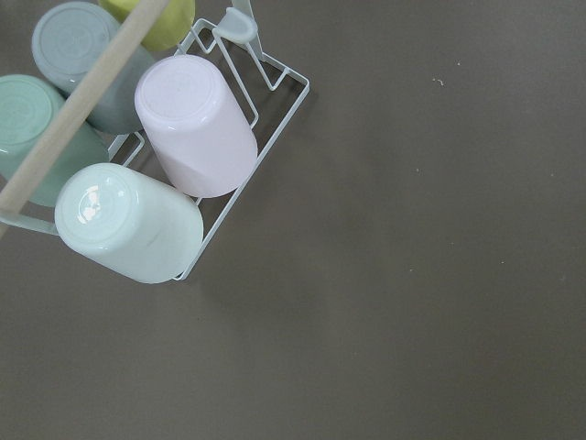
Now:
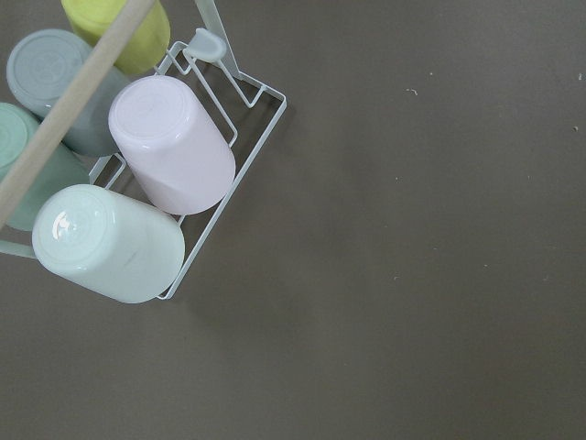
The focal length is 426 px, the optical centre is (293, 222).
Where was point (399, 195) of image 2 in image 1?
[419, 187]
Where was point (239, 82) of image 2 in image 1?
[262, 63]
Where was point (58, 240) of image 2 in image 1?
[80, 218]
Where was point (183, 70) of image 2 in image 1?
[205, 48]
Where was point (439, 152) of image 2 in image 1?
[463, 145]
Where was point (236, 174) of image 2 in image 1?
[256, 158]
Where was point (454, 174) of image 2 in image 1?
[476, 169]
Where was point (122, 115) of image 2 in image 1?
[148, 94]
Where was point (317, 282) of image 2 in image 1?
[331, 271]
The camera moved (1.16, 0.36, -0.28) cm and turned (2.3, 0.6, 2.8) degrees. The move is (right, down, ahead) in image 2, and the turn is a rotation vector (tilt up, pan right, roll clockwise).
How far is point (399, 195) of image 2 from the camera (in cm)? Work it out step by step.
Same point in image 1: (419, 187)
Lens distortion: small
Corrected for the turn = (419, 187) rotated by (-2.3, -0.6, -2.8) degrees = (412, 198)
Parallax in x = 412 - 399 = 13 px
Pixels from centre = 412 - 293 = 119 px
Depth = (focal length * move right - pixels from centre * move ahead) / parallax = (426 * 1.16 - 119 * (-0.28)) / 13 = (494.16 - (-33.32)) / 13 = 527.48 / 13 = 40.6 cm
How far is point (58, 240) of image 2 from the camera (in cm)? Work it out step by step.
Same point in image 1: (80, 218)
Lens distortion: small
Corrected for the turn = (80, 218) rotated by (-2.3, -0.6, -2.8) degrees = (75, 246)
Parallax in x = 75 - 58 = 17 px
Pixels from centre = 75 - 293 = -218 px
Depth = (focal length * move right - pixels from centre * move ahead) / parallax = (426 * 1.16 - (-218) * (-0.28)) / 17 = (494.16 - 61.04) / 17 = 433.12 / 17 = 25.5 cm
